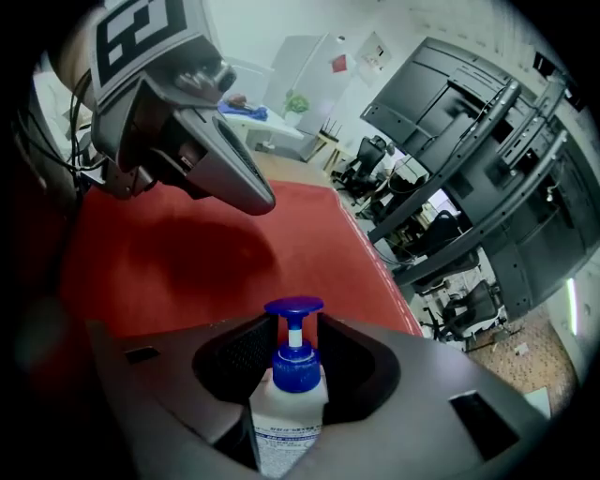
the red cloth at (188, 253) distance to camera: 16.8 centimeters.
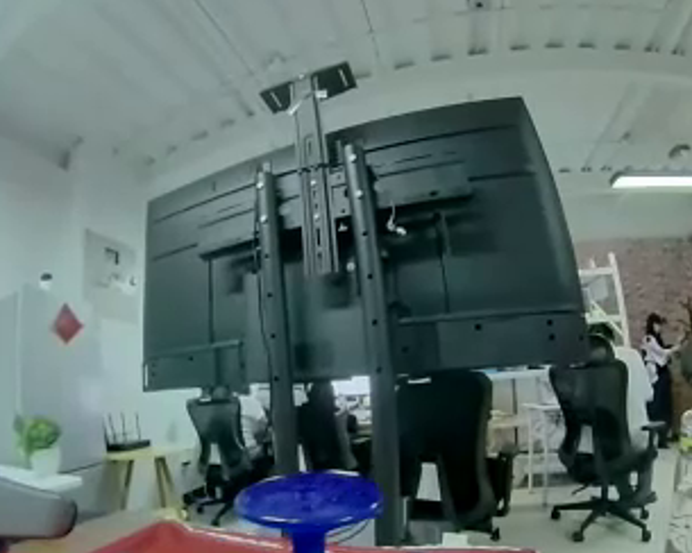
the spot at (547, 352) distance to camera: 71.6 centimeters.
